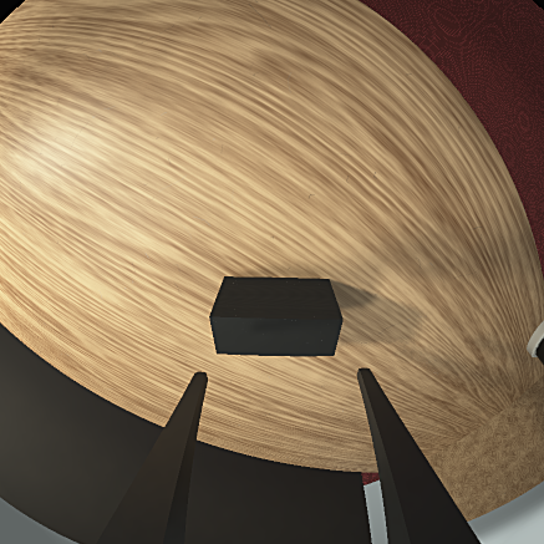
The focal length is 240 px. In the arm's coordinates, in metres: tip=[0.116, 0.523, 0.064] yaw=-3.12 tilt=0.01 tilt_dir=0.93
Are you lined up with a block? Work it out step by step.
Block: pixel (275, 316)
Where the gripper would land: (281, 334)
Offset right in the picture ≈ -0.003 m
Offset up in the picture ≈ 0.014 m
Picture right, in the arm's axes = (cos(yaw), sin(yaw)) = (cos(-3.12), sin(-3.12)) = (-1.000, -0.022)
Picture up, in the arm's axes = (-sin(yaw), cos(yaw)) = (0.022, -1.000)
Move = offset right × picture right + offset up × picture up = -0.003 × (-1.000, -0.022) + 0.014 × (0.022, -1.000) = (0.003, -0.014) m
Target = tip + move = (0.116, 0.523) + (0.003, -0.014) = (0.119, 0.509) m
Length of the move = √(0.003² + (-0.014)²) = 0.014 m
Lined up (within 0.02 m)? 0.014 < 0.02, so yes
